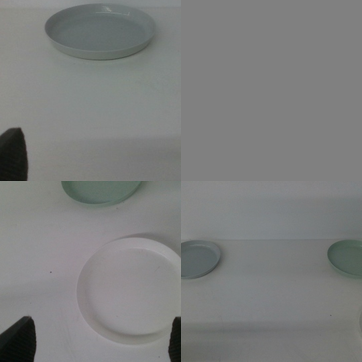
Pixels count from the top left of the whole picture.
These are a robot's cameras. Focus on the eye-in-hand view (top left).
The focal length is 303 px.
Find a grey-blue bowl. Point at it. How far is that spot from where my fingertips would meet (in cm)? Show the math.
Where the fingertips would meet: at (121, 146), depth ≈ 11.9 cm
Grey-blue bowl: at (100, 29), depth ≈ 52.9 cm
Forward = object depth − fingertip depth = 52.9 − 11.9 = 41.0 cm
Right of the fingertips ≈ -2.4 cm
Down from the fingertips ≈ -9.7 cm
Distance = √(forward² + right² + down²) = √(41.0² + (-2.4)² + (-9.7)²) = 42.2 cm
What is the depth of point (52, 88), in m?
0.39
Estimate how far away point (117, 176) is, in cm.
27.2
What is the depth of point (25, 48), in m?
0.47
